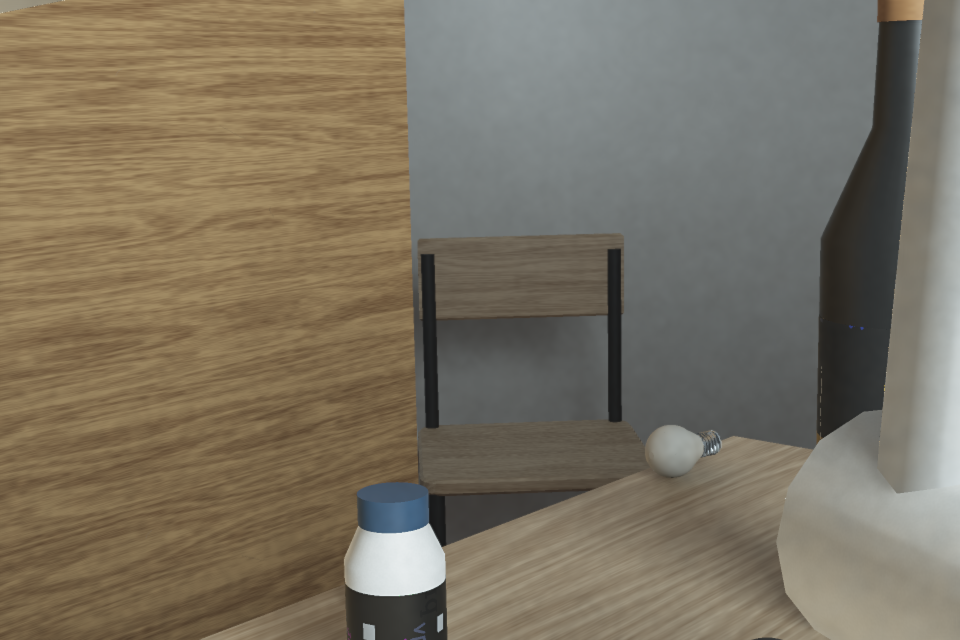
camera to the bulb seen at (679, 449) distance pls
I need it in m. Roughly is fine. Digits only.
Answer:
0.91
Let me know the depth of the bottle seen at (395, 567). I need it in m. Roughly is fine. Digits only.
Answer:
0.57
Report the depth value at pixel (816, 563). I need it in m. Roughly is fine. Digits only.
Answer:
0.42
I'm trying to figure out if pixel (254, 575) or pixel (698, 2) is closer to the camera. Which?
Answer:
pixel (254, 575)
Work out whether pixel (907, 467) or pixel (512, 401) is the more distant one.
Answer:
pixel (512, 401)
How far is pixel (198, 499) from me, looking through this camera, in m? Roughly is fine. Digits only.
Answer:
1.09
Is pixel (565, 45) less than 6 m away from where the picture was taken? Yes or no?
Answer:
Yes.
